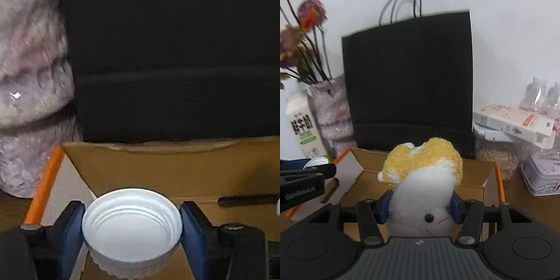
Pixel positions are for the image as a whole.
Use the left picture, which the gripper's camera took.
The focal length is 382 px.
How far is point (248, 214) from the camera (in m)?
0.318
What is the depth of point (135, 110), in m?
0.305
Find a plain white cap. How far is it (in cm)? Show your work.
Location: (130, 229)
Endpoints: (88, 245), (181, 219)
Size in pixels = sqrt((181 - 88)^2 + (245 - 219)^2) = 97 px
True size: about 3.5 cm
Depth = focal length * true size / size in pixels = 382 * 3.5 / 97 = 13.8 cm
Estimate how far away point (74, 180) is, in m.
0.316
